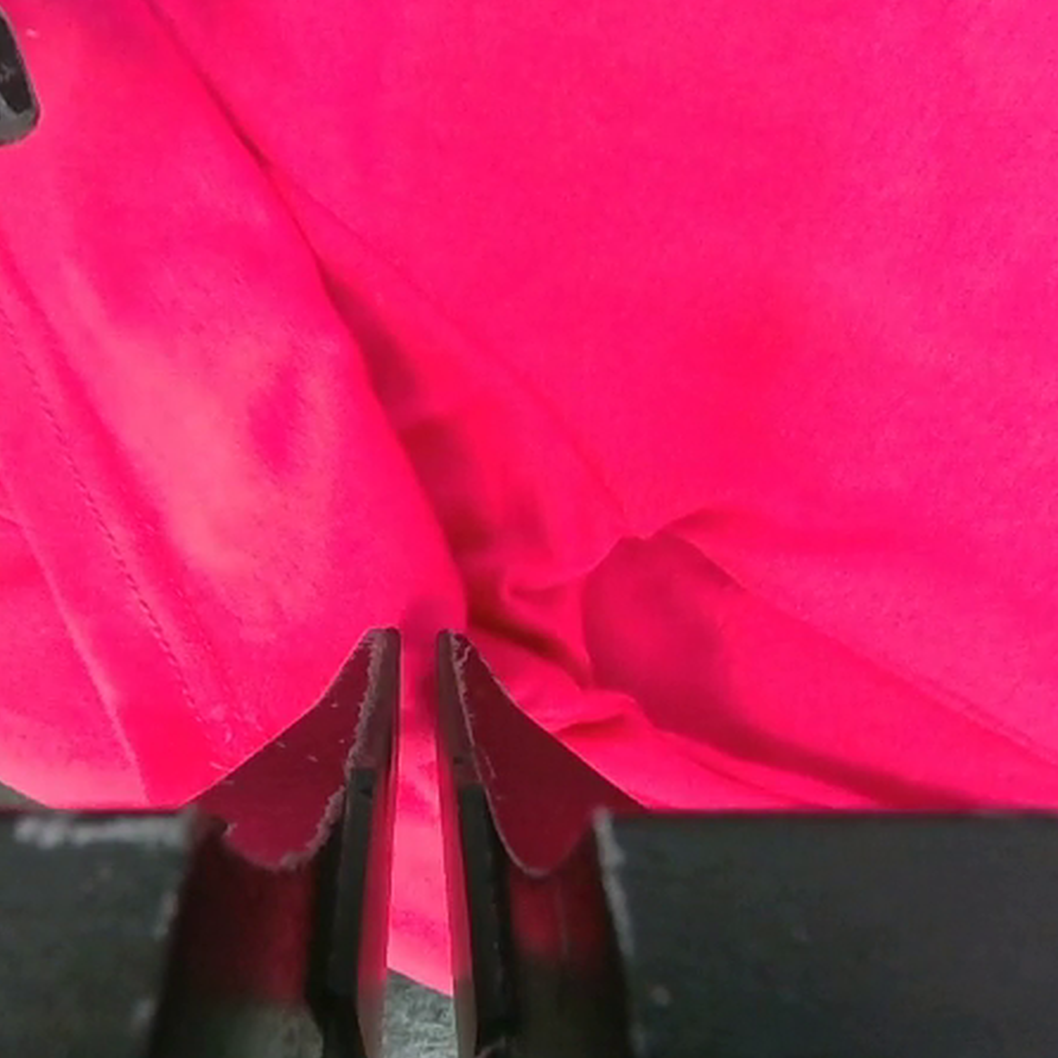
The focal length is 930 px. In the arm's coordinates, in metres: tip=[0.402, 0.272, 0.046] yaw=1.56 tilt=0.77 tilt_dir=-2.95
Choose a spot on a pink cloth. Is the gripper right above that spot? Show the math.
Pink cloth: at (682, 323)
Spot straight below the gripper: (413, 655)
Gap right in the image: about 0.042 m
Gap up in the image: about 0.053 m
Image right, in the arm's axes = (cos(yaw), sin(yaw)) = (cos(1.56), sin(1.56)) = (0.011, 1.000)
Image up, in the arm's axes = (-sin(yaw), cos(yaw)) = (-1.000, 0.011)
Move = gap right * image right + gap up * image up = 0.042 * (0.011, 1.000) + 0.053 * (-1.000, 0.011) = (-0.053, 0.043) m
Goal = tip + move = (0.402, 0.272) + (-0.053, 0.043) = (0.349, 0.315) m
Length of the move = sqrt((-0.053)^2 + 0.043^2) = 0.068 m
Lined up (within 0.02 m)? 0.068 >= 0.02, so no
